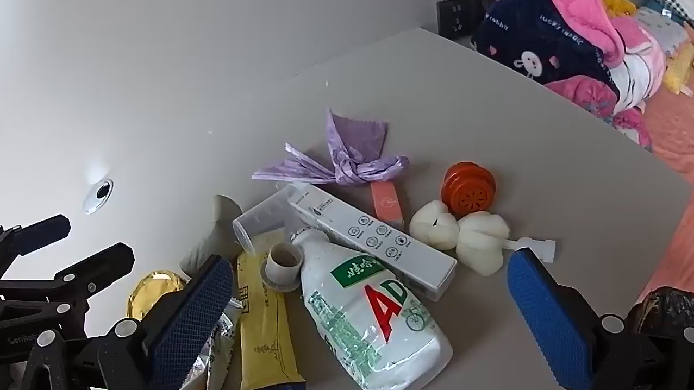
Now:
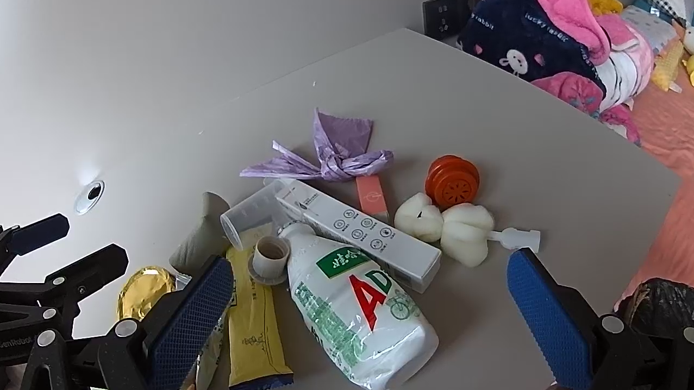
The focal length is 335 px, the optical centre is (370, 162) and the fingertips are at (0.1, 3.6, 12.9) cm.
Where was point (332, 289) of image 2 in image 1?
[347, 298]
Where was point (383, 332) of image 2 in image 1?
[398, 343]
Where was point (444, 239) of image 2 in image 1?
[460, 248]
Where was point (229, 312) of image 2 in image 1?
[241, 319]
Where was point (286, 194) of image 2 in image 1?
[299, 199]
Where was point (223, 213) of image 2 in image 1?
[235, 218]
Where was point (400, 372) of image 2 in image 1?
[414, 383]
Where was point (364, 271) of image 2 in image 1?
[379, 281]
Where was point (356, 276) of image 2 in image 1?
[371, 286]
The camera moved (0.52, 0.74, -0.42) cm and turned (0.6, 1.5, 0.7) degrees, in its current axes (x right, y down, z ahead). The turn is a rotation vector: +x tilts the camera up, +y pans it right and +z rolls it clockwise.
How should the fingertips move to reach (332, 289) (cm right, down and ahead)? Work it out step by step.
Match in image 1: (347, 298)
Lens distortion: too large to triangulate
Depth by eye ≈ 19.6 cm
Right of the camera ≈ -2.3 cm
Down from the camera ≈ 7.9 cm
From the fingertips = (right, down, depth) - fingertips = (-2.3, 7.9, 19.6) - (0.1, 3.6, 12.9) = (-2.4, 4.3, 6.7) cm
Is that point where the fingertips would close? no
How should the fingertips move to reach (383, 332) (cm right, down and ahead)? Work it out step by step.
Match in image 1: (398, 343)
Lens distortion: too large to triangulate
Depth by eye ≈ 17.2 cm
Right of the camera ≈ 0.8 cm
Down from the camera ≈ 9.6 cm
From the fingertips = (right, down, depth) - fingertips = (0.8, 9.6, 17.2) - (0.1, 3.6, 12.9) = (0.7, 6.0, 4.3) cm
Is that point where the fingertips would close? no
